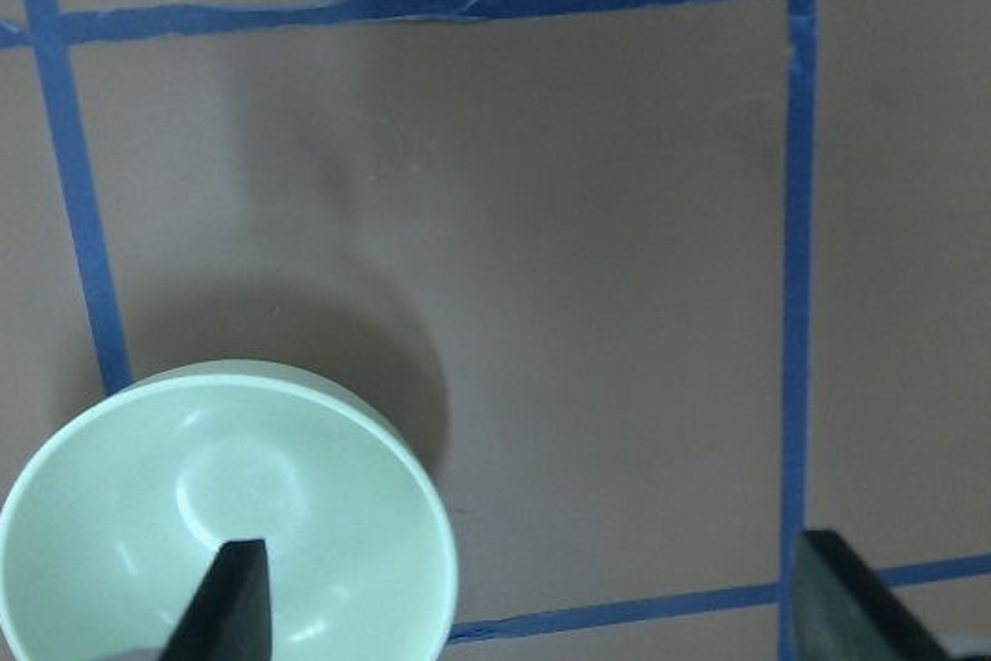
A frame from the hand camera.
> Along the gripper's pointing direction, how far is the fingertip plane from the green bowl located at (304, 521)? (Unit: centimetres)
13.8 centimetres
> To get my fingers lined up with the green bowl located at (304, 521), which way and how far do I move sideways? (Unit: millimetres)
left 68 millimetres
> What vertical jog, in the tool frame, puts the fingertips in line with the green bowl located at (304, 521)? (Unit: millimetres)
down 57 millimetres
